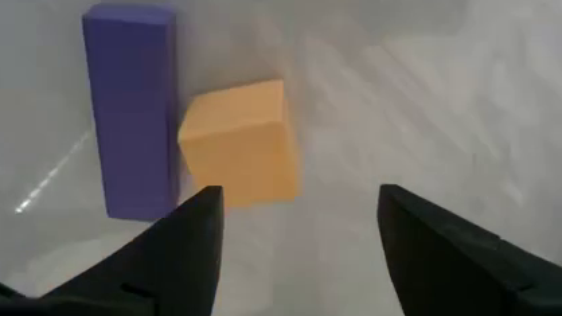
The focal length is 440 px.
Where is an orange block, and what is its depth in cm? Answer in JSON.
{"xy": [239, 144], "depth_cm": 12.1}
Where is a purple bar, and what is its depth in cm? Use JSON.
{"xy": [129, 109], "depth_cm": 13.2}
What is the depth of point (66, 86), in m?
0.149
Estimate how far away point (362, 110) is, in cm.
14.6
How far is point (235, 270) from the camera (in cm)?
19.1
